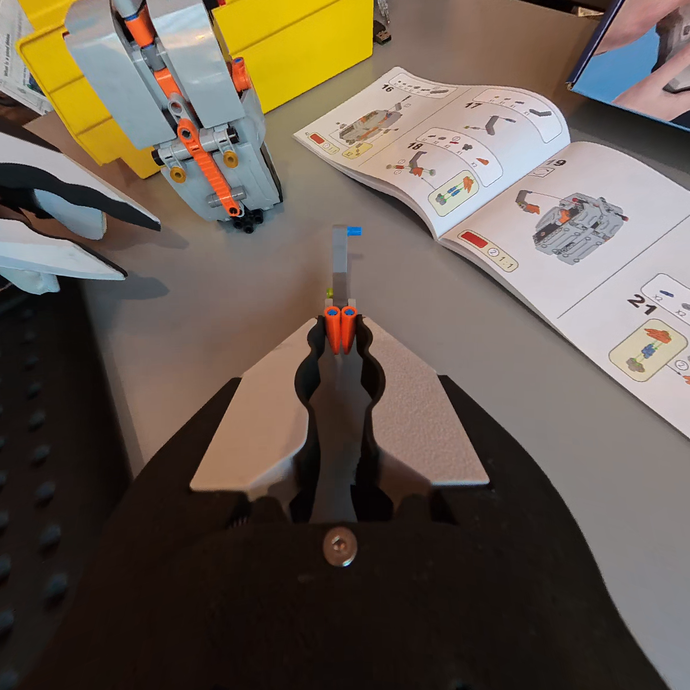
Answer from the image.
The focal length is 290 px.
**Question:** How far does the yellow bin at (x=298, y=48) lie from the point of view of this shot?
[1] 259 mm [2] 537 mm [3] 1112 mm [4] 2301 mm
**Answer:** [1]

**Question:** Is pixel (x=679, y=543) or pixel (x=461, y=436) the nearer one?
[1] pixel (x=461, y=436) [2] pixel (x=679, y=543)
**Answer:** [1]

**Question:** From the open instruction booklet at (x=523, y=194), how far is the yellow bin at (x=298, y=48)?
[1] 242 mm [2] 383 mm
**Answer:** [1]

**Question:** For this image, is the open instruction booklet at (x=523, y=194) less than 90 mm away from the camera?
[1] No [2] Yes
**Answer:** [1]

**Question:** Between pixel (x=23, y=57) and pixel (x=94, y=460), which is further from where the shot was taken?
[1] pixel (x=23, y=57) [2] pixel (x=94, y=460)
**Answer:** [1]

